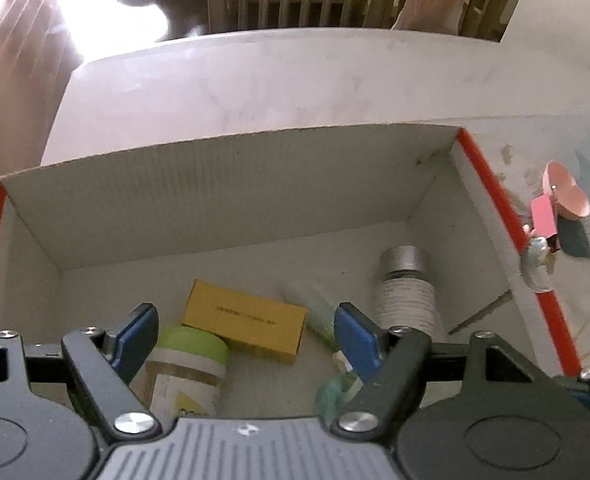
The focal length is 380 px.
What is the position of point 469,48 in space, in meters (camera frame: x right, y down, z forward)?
(0.277, -0.284, 0.491)

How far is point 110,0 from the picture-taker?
178.5cm

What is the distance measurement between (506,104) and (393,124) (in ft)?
1.110

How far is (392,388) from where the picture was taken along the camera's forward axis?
0.247 feet

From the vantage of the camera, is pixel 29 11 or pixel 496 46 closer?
pixel 496 46

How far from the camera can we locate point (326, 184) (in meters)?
0.235

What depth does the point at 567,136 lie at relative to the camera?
432 millimetres

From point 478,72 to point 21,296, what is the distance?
0.566m

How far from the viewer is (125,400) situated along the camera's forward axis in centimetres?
6.5

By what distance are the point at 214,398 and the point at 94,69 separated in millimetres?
363

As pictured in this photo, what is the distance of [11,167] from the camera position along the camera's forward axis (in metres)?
1.148

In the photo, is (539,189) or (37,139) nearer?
(539,189)

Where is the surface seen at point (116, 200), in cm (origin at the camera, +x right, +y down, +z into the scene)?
(-9.9, -2.2, 19.7)

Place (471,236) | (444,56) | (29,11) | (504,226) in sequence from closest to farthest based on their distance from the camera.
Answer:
(504,226)
(471,236)
(444,56)
(29,11)

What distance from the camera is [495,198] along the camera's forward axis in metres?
0.199

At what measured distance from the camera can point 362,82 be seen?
394mm

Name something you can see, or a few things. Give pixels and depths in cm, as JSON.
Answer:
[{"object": "table", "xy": [251, 83], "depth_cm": 36.5}]

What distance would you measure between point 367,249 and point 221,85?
0.719ft
